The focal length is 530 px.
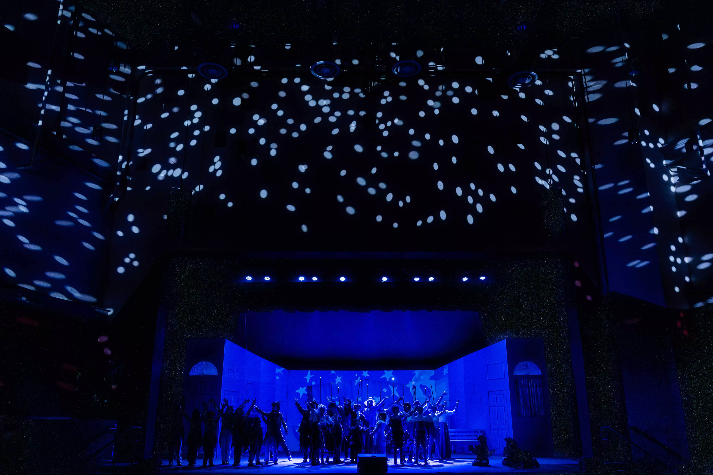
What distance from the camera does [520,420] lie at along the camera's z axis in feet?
31.3

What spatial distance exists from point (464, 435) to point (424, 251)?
14.1ft

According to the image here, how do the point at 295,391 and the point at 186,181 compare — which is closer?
the point at 186,181

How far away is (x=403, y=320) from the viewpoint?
1128 cm

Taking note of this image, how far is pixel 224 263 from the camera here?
10.7m

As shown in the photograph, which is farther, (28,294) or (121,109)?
(121,109)

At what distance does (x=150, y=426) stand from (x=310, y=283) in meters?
3.76

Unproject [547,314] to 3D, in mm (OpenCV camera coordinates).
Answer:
(3774, 1512, 10375)

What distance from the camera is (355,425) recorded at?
30.4 ft

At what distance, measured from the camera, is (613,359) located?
8983 mm

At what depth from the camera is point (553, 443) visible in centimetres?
943

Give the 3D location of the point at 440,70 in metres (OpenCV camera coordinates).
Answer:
(1.70, -3.37, 10.65)

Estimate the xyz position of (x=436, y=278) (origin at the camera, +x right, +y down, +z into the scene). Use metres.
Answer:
(1.51, 0.77, 9.98)

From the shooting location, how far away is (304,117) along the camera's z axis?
10.6 meters

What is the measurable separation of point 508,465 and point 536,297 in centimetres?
344

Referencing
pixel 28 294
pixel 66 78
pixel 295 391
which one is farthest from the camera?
pixel 295 391

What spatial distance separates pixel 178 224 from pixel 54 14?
440 centimetres

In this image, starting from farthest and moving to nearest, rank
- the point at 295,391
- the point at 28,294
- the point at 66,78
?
the point at 295,391 > the point at 66,78 > the point at 28,294

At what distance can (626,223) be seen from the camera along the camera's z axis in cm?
936

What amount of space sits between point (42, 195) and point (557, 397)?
9.72 m

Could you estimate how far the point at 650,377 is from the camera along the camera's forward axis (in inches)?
335

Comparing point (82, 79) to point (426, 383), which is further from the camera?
point (426, 383)

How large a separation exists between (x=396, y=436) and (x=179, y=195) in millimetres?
5368
